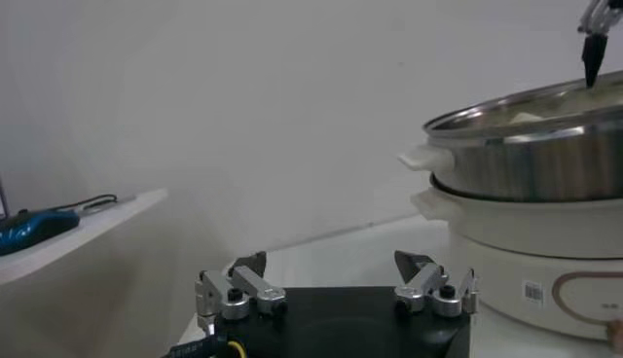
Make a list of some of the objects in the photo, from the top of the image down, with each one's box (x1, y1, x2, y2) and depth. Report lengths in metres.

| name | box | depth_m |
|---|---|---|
| stainless steel steamer pot | [400, 71, 623, 202] | 0.253 |
| white electric cooker | [412, 188, 623, 340] | 0.291 |
| white shelf | [0, 189, 167, 285] | 0.314 |
| blue computer mouse | [0, 210, 80, 256] | 0.381 |

